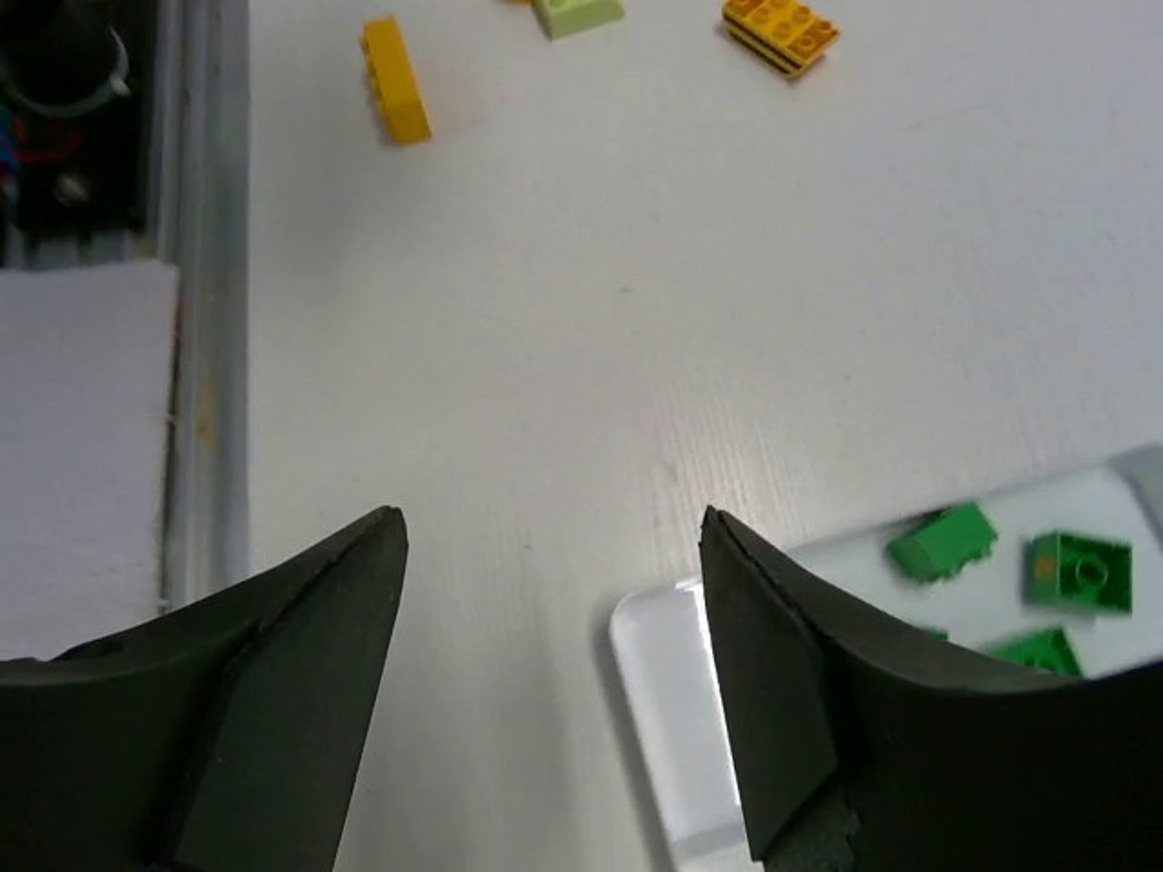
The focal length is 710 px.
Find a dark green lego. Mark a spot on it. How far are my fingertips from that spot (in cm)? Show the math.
Where the fingertips would meet: at (551, 526), depth ≈ 14.9 cm
Dark green lego: at (1076, 571), depth ≈ 30.4 cm
Forward = object depth − fingertip depth = 30.4 − 14.9 = 15.5 cm
Right of the fingertips ≈ 22.0 cm
Down from the fingertips ≈ 3.7 cm
Distance = √(forward² + right² + down²) = √(15.5² + 22.0² + 3.7²) = 27.2 cm
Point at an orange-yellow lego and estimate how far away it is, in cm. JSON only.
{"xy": [782, 31], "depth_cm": 40.1}
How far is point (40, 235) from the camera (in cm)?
40.1
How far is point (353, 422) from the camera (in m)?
0.364
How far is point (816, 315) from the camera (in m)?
0.371
